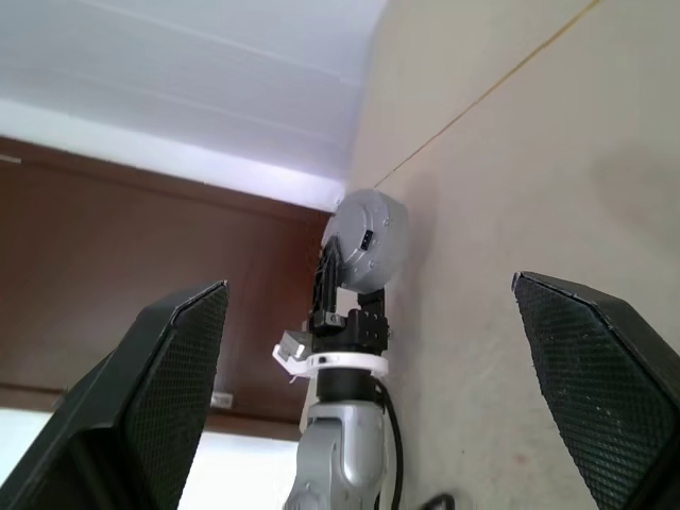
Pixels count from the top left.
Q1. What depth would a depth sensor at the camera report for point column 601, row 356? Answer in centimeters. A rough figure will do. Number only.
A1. 7

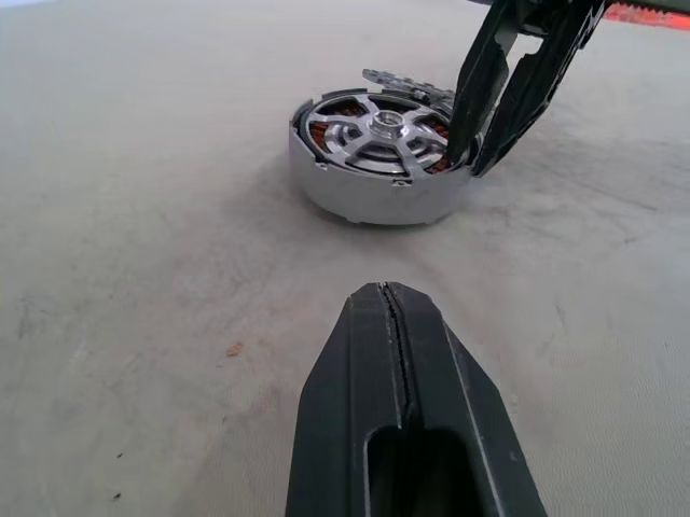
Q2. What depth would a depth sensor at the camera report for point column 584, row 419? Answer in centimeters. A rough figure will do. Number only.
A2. 13

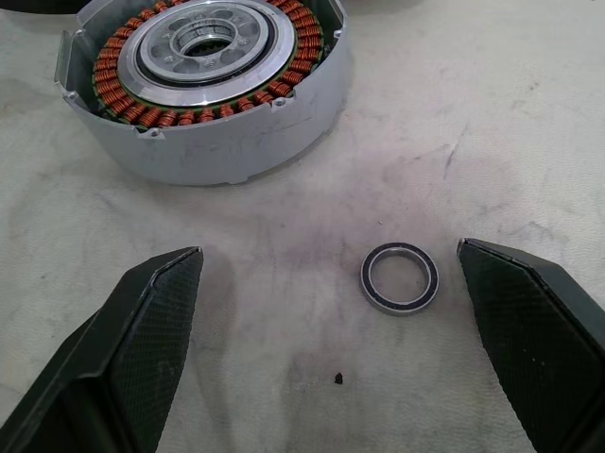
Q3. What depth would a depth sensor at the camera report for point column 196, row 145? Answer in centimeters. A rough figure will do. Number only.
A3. 11

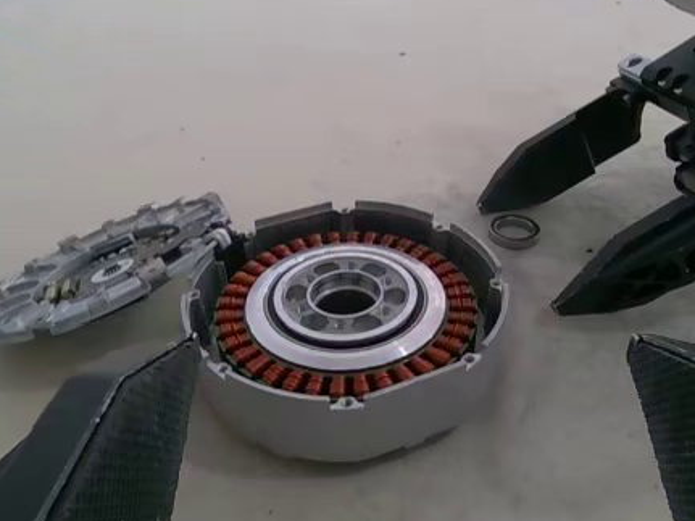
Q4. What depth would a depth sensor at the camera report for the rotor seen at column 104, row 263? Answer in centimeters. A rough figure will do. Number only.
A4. 23

